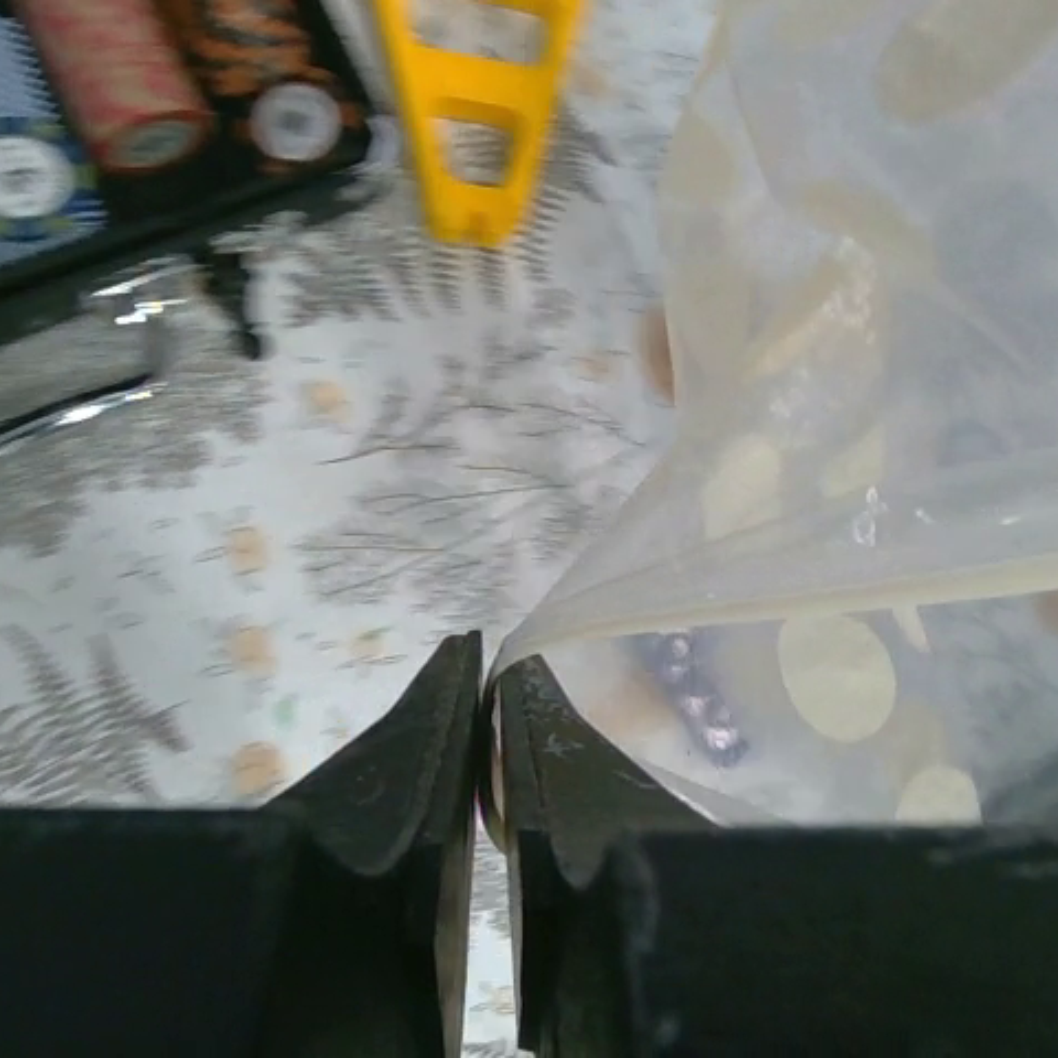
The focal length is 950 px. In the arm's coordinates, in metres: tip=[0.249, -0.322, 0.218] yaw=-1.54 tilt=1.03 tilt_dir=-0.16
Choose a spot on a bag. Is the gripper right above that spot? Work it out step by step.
Bag: pixel (1043, 219)
Going straight down, the gripper lands at: (324, 659)
Gap right in the image ≈ 0.116 m
Gap up in the image ≈ 0.088 m
Image right, in the arm's axes = (cos(yaw), sin(yaw)) = (cos(-1.54), sin(-1.54)) = (0.031, -1.000)
Image up, in the arm's axes = (-sin(yaw), cos(yaw)) = (1.000, 0.031)
Move = gap right × image right + gap up × image up = 0.116 × (0.031, -1.000) + 0.088 × (1.000, 0.031) = (0.092, -0.113) m
Target = tip + move = (0.249, -0.322) + (0.092, -0.113) = (0.341, -0.435) m
Distance to move = √(0.092² + (-0.113)²) = 0.146 m
Lined up (within 0.02 m)? 0.146 ≥ 0.02, so no
